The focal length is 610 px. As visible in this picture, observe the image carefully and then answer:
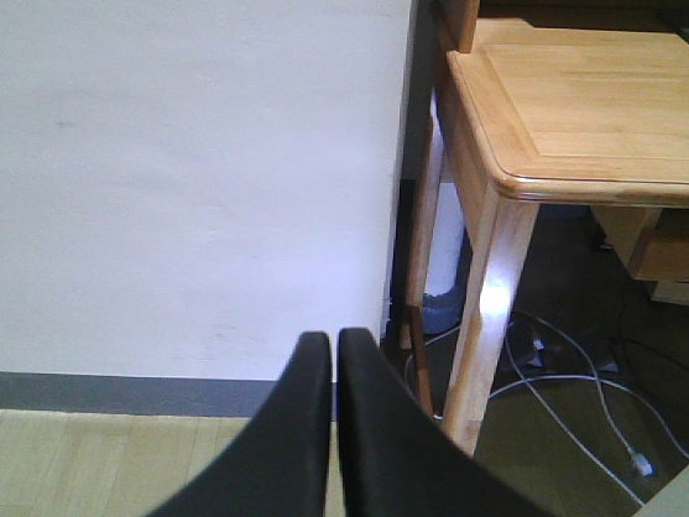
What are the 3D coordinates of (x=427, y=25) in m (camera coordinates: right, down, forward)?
(0.124, -0.349, 0.900)

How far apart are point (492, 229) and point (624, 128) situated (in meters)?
0.167

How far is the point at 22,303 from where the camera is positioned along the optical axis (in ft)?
3.377

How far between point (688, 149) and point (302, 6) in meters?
0.443

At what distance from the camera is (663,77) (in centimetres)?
70.8

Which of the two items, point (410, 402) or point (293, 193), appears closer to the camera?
point (410, 402)

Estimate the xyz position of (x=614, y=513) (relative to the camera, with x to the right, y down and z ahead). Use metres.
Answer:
(0.467, 0.441, 1.111)

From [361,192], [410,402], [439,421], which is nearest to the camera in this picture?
[410,402]

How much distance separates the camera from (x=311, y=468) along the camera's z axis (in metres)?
0.074

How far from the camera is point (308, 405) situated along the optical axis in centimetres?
8.9

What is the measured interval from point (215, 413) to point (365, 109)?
692 mm

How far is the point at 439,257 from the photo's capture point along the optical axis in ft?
4.316

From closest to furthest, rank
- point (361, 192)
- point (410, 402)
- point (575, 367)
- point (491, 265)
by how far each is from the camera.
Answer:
point (410, 402) → point (491, 265) → point (361, 192) → point (575, 367)

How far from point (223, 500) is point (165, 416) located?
1209 millimetres

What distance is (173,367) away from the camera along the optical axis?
44.38 inches

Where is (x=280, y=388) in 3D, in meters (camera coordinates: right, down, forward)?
(-0.010, 0.020, 0.094)

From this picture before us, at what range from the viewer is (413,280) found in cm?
127.6

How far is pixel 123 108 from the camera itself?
31.46 inches

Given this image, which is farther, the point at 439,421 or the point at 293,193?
the point at 439,421

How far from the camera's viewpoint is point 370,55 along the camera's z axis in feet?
2.468

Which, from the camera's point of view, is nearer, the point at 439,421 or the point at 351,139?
the point at 351,139

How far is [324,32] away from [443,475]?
0.729 m

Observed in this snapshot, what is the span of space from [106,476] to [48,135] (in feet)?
1.989
